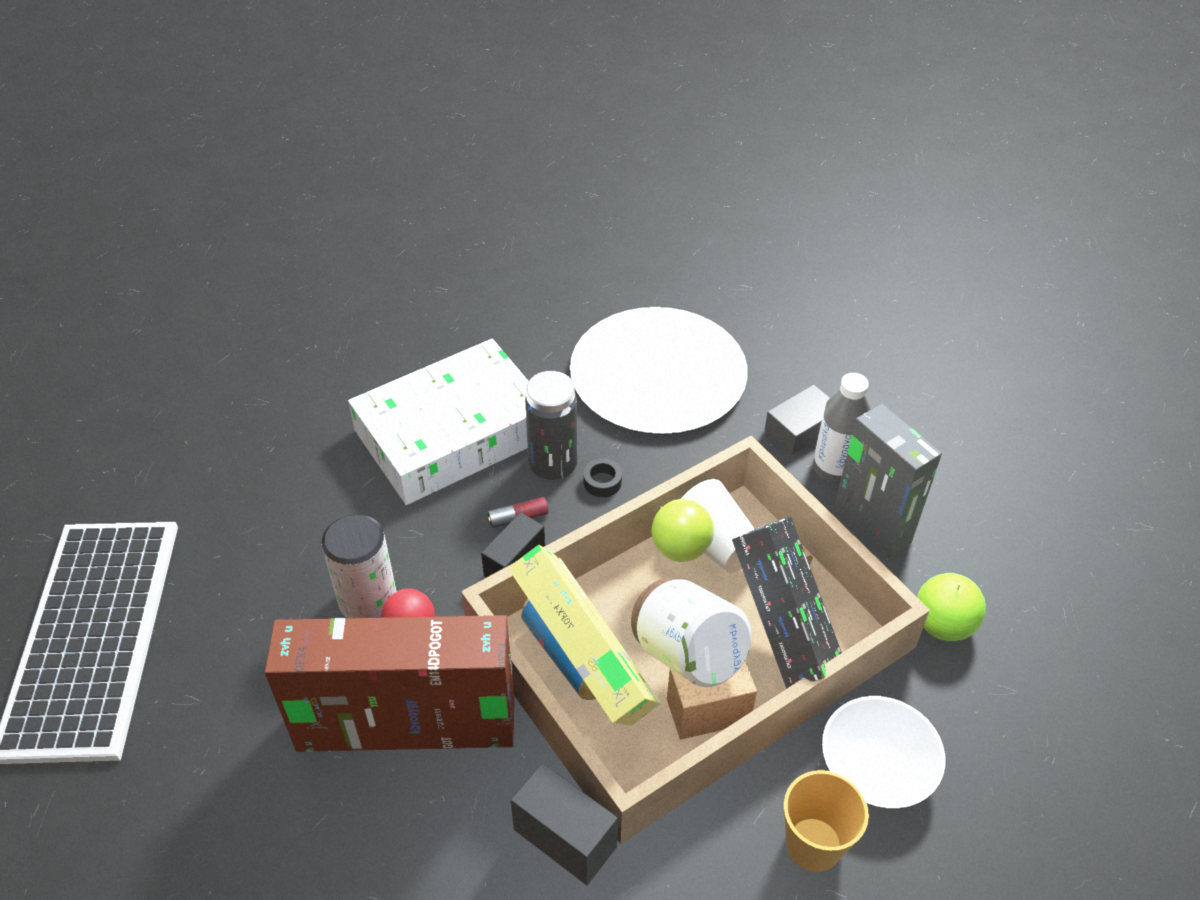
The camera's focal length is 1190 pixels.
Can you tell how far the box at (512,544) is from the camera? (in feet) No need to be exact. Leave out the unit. 4
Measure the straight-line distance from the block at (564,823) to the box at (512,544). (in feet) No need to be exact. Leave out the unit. 1
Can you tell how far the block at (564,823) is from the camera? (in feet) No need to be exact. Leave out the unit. 4
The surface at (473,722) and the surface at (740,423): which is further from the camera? surface at (740,423)
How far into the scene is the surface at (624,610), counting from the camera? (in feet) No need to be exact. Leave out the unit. 4
